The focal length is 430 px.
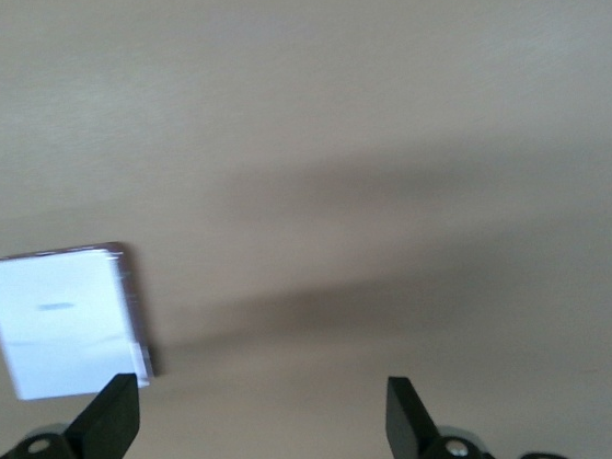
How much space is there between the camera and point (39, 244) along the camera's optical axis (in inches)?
9.22

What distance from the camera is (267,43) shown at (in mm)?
222

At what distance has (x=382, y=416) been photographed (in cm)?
26.8

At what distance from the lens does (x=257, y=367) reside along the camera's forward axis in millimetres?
256

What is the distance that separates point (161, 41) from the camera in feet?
0.716

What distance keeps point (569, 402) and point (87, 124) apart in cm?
33.7

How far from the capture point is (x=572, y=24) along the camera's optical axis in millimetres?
229

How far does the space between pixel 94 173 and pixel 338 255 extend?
14.4 cm

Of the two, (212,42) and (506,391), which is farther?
(506,391)

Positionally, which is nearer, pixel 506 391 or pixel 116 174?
pixel 116 174

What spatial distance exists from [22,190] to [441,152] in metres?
0.233

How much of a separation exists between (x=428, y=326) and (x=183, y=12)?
0.223 metres

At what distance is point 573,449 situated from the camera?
0.281 m

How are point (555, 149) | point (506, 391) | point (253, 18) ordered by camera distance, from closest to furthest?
point (253, 18)
point (555, 149)
point (506, 391)

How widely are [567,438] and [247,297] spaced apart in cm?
23.0

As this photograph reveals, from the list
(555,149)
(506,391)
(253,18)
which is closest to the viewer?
(253,18)

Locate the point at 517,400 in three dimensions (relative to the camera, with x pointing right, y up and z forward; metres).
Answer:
(0.135, -0.109, 0.271)

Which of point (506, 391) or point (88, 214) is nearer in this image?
point (88, 214)

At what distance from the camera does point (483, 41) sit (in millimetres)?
228

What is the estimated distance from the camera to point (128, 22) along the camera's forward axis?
0.708 ft

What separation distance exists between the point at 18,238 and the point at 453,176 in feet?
0.814

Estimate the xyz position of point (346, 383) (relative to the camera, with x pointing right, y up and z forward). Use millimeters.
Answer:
(25, -96, 262)

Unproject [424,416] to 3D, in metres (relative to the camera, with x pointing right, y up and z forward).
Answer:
(0.034, -0.053, 0.121)
